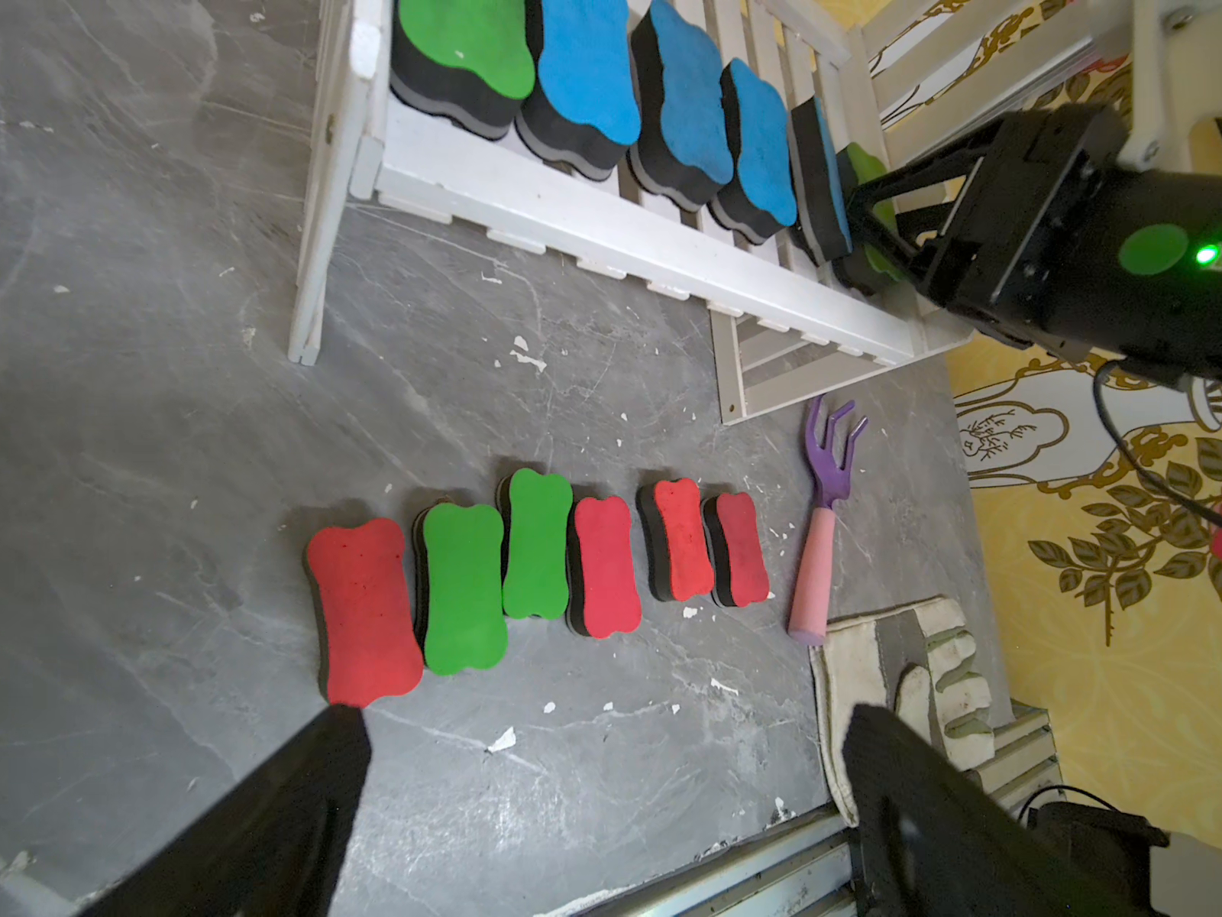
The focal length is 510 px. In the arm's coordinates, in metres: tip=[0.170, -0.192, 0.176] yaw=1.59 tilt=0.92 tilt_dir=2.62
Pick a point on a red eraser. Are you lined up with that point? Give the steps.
Red eraser: at (363, 612)
Spot straight below the gripper: (396, 662)
Offset right in the image ≈ -0.016 m
Offset up in the image ≈ 0.019 m
Image right, in the arm's axes = (cos(yaw), sin(yaw)) = (cos(1.59), sin(1.59)) = (-0.019, 1.000)
Image up, in the arm's axes = (-sin(yaw), cos(yaw)) = (-1.000, -0.019)
Move = offset right × image right + offset up × image up = -0.016 × (-0.019, 1.000) + 0.019 × (-1.000, -0.019) = (-0.019, -0.016) m
Target = tip + move = (0.170, -0.192) + (-0.019, -0.016) = (0.151, -0.208) m
Distance to move = √((-0.019)² + (-0.016)²) = 0.025 m
Lined up (within 0.02 m)? 0.025 ≥ 0.02, so no
